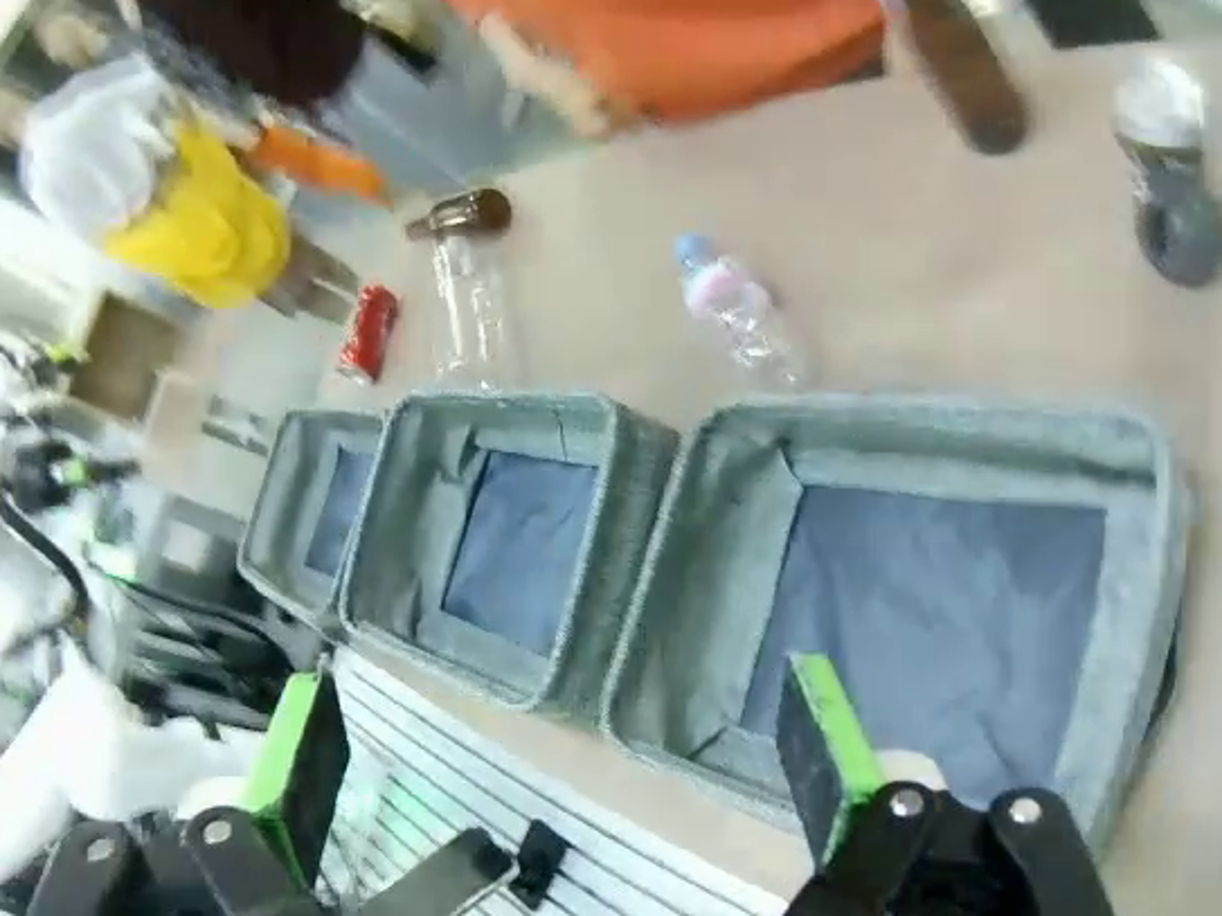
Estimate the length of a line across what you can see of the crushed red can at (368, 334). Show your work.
True size ≈ 12.4 cm
Edge pixels: (354, 378), (384, 288)
Size in the image = √((384 - 354)² + (378 - 288)²) = 95 px
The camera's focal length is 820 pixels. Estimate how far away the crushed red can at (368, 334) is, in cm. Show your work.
Distance = focal length · true size / size in the image = 820 · 12.4 / 95 = 107.0 cm
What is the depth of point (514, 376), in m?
0.805
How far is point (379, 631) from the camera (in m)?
0.685
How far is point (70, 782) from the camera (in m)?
0.777
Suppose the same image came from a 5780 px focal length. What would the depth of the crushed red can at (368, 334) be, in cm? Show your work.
Distance = focal length · true size / size in the image = 5780 · 12.4 / 95 = 754.4 cm
